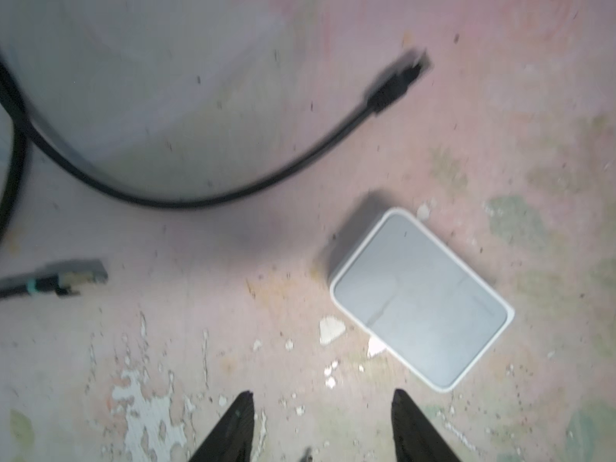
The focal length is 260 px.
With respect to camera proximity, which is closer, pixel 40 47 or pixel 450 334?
pixel 450 334

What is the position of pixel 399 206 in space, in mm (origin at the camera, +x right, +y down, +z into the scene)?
(64, -15, 178)

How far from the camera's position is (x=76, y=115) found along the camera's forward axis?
0.605 ft

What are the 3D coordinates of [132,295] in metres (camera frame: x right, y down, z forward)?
(-0.124, 0.044, 0.187)

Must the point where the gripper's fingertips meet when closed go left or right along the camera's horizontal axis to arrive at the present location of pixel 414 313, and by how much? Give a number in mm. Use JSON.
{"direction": "right", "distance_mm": 64}

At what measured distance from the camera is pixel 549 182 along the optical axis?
0.174m

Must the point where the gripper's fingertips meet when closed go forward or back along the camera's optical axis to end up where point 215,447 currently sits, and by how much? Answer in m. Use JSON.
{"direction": "back", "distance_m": 0.024}

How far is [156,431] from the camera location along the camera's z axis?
0.619 feet

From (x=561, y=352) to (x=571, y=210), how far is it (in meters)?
0.098

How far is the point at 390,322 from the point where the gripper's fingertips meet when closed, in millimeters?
84

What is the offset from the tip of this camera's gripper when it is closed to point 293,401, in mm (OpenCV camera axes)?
(-14, 61, 95)

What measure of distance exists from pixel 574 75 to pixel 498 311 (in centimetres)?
15.6

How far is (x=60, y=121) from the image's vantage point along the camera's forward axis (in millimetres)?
185

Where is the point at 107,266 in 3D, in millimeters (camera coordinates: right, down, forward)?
(-139, 24, 187)

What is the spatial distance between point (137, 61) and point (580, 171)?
1.001 ft

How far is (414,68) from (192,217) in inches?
6.77

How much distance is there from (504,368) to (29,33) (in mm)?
387

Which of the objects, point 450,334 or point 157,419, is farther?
point 157,419

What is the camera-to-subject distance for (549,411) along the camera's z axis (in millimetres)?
177

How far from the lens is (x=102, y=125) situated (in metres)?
0.184

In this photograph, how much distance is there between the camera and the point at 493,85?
0.570 ft

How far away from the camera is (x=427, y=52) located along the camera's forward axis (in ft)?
0.574

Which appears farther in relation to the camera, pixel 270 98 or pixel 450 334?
pixel 270 98

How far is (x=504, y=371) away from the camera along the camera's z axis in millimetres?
178

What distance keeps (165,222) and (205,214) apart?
2.8 centimetres
